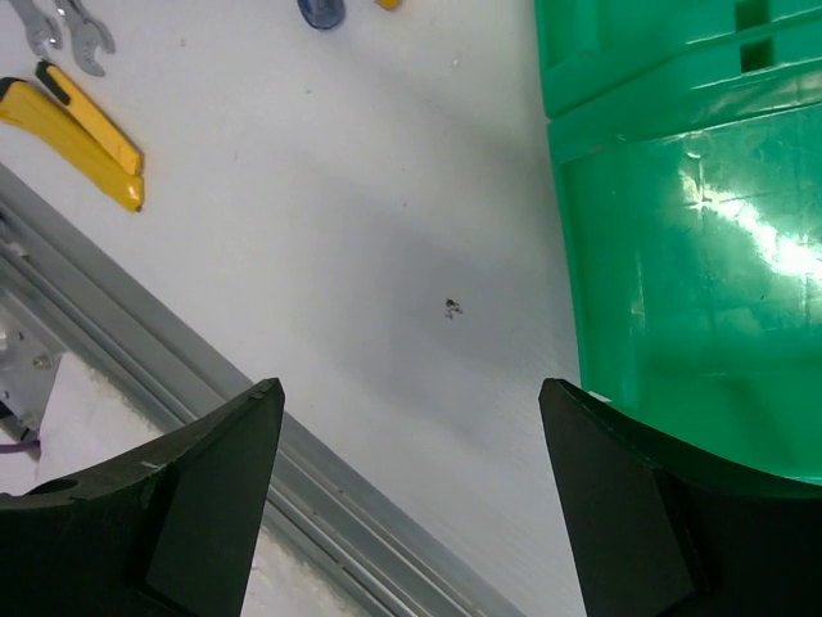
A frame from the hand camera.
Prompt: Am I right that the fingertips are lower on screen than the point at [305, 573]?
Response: no

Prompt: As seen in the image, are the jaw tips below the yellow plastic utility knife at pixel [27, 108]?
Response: yes

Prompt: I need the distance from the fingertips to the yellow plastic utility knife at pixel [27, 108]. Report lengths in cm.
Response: 33.2 centimetres

